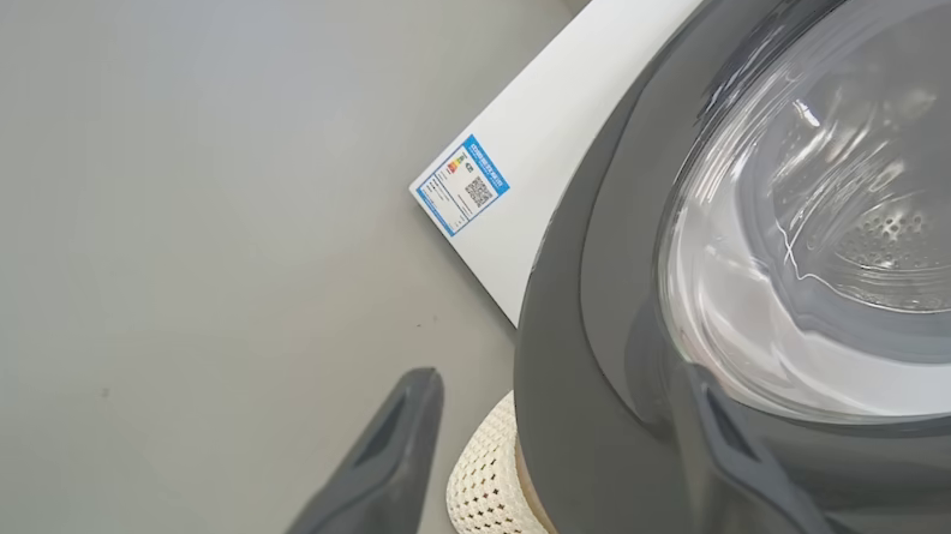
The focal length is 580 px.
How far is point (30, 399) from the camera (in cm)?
35.8
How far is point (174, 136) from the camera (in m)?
0.476
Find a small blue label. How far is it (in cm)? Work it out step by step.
Position in the image: (462, 189)
Endpoints: (441, 162), (483, 210)
Apparent size = sqrt((483 - 441)^2 + (210 - 162)^2) = 64 px
Real size ≈ 6.7 cm
Distance = focal length * real size / apparent size = 580 * 6.7 / 64 = 60.7 cm
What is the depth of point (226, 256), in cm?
48.0
